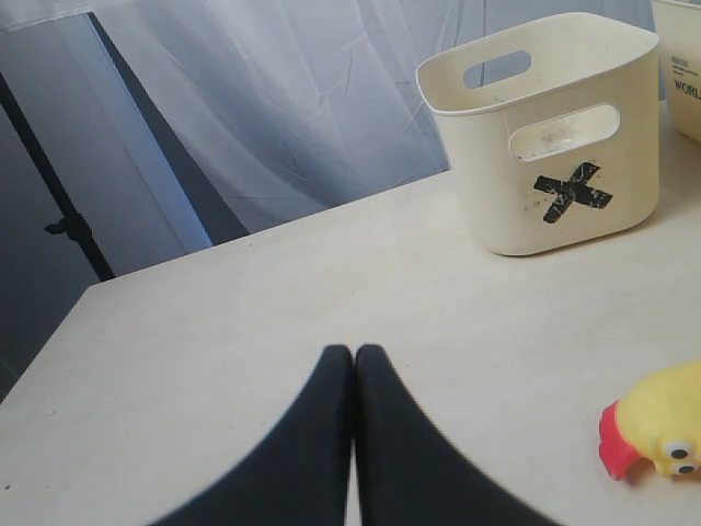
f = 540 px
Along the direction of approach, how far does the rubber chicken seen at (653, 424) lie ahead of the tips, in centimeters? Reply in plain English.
The fingertips would draw level with the rubber chicken seen at (653, 424) after a forward move of 11.8 cm.

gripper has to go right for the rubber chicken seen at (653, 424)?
Yes.

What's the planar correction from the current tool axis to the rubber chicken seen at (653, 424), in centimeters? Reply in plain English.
The alignment correction needed for the rubber chicken seen at (653, 424) in the gripper's frame is 14.8 cm right and 10.8 cm down.

